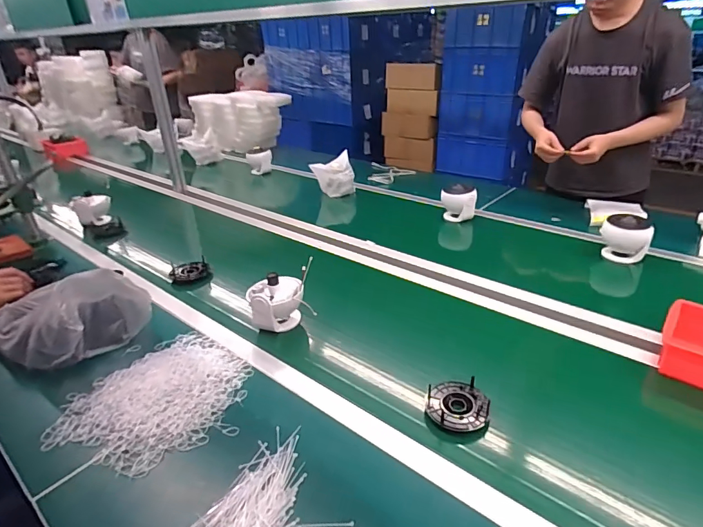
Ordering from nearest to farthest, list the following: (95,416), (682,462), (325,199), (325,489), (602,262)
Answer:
(325,489), (95,416), (682,462), (602,262), (325,199)

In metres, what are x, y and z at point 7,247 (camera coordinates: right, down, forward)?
(-1.029, -0.047, 1.329)

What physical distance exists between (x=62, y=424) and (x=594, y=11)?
5.483ft

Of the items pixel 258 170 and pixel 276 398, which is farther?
pixel 258 170

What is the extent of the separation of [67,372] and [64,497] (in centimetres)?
29.1

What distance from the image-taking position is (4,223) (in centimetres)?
135.7

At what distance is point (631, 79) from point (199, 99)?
80.36 inches

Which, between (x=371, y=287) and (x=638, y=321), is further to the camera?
(x=638, y=321)

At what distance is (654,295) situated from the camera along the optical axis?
4.410ft

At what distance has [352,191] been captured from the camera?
5.625 ft

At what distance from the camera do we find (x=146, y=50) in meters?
1.611

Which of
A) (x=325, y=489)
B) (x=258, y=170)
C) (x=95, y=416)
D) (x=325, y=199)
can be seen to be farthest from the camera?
(x=258, y=170)

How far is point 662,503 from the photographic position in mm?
861

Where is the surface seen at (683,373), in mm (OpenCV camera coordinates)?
(579, 193, 703)

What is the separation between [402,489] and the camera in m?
0.555

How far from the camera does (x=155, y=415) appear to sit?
2.278 feet

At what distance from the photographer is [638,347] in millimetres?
765

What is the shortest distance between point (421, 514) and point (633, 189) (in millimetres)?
1344

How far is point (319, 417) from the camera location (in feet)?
2.198

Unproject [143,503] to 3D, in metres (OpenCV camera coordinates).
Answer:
(-0.270, 0.314, 0.568)

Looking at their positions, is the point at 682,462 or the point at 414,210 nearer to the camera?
the point at 682,462

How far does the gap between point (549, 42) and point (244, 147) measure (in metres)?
1.679

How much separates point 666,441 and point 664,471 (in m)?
0.076
